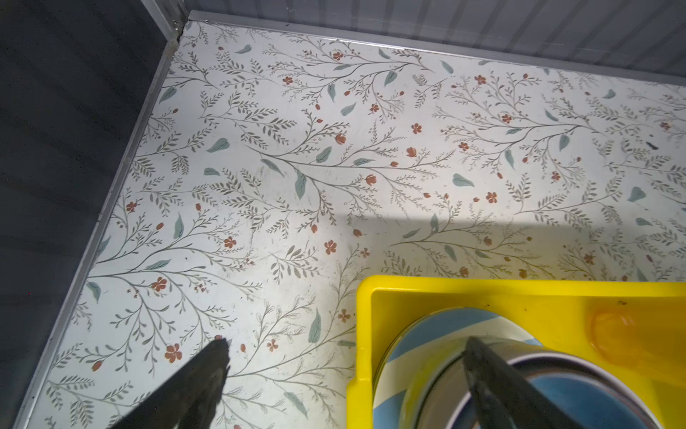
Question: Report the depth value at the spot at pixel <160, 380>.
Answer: Roughly 263 millimeters from the viewpoint.

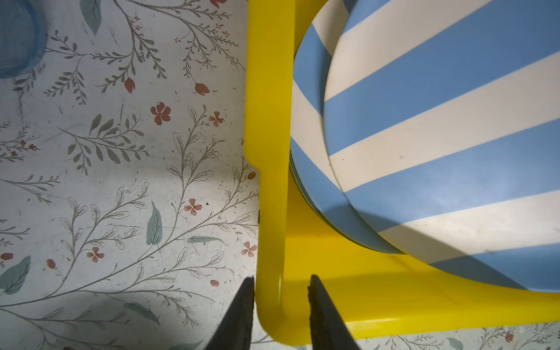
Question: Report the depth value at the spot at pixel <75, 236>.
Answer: Roughly 164 millimeters from the viewpoint.

